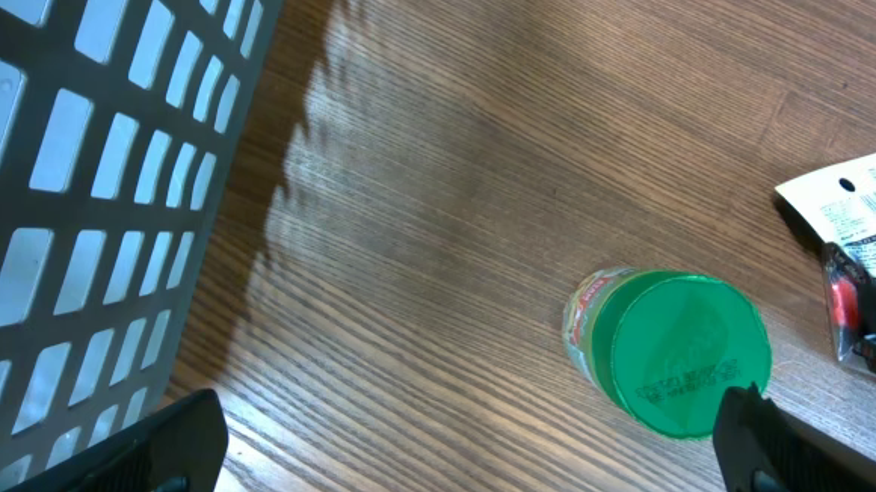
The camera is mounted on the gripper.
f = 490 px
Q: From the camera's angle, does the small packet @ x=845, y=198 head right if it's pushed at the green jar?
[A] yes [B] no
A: [B]
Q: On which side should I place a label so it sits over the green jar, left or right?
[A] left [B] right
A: [B]
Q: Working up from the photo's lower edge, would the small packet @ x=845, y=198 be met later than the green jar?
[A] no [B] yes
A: [B]
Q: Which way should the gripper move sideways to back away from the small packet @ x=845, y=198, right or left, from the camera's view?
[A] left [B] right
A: [A]
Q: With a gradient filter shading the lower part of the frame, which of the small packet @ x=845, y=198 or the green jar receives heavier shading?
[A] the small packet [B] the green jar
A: [B]
